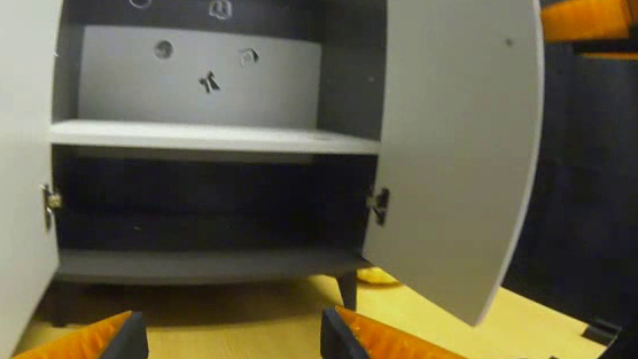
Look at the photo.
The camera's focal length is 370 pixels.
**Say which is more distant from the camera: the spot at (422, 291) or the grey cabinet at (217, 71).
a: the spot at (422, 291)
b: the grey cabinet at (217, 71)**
b

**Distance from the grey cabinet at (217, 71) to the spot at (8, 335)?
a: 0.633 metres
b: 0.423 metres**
a

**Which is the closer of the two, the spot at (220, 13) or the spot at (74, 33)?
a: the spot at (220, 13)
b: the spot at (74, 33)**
b

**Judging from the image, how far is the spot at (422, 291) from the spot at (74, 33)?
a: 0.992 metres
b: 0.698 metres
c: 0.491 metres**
b

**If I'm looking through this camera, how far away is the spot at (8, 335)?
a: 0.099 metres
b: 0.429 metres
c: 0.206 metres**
c

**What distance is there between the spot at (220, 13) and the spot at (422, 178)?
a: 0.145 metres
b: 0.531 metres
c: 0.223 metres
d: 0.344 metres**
b

